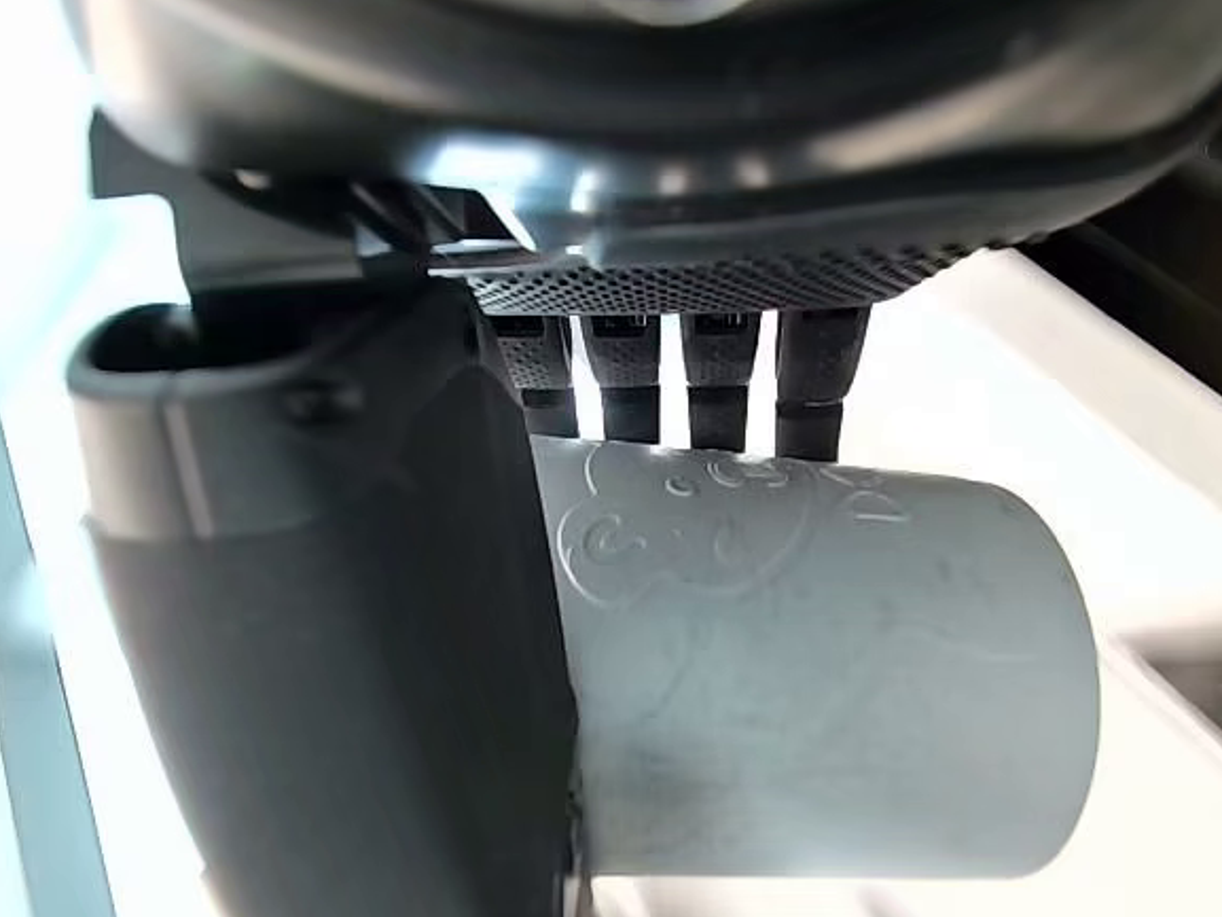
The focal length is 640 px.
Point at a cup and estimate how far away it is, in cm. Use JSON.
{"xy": [820, 674], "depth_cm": 9.1}
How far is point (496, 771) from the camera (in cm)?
6.1
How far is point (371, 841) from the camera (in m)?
0.05
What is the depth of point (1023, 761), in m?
0.10
